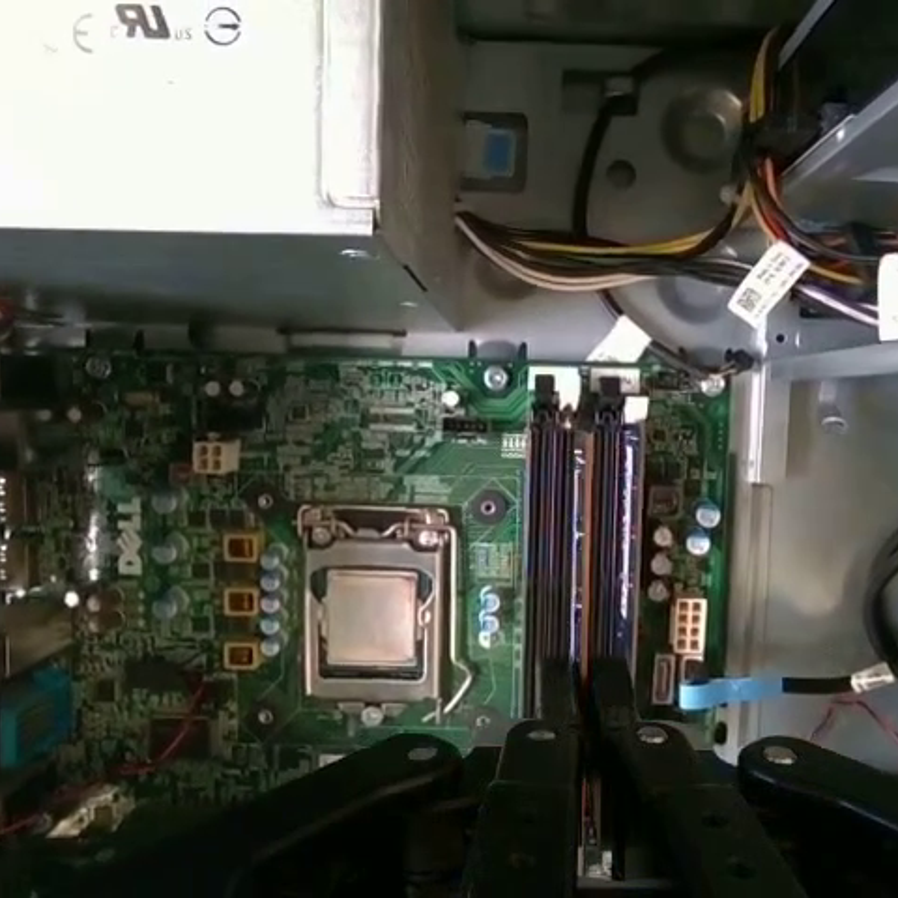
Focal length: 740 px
Operator: What's the minimum gripper opening that fits around the processor socket at (x=378, y=562)? Tell me briefly.
Robot: To fit around the processor socket at (x=378, y=562), the fingers should spread 4.8 centimeters.
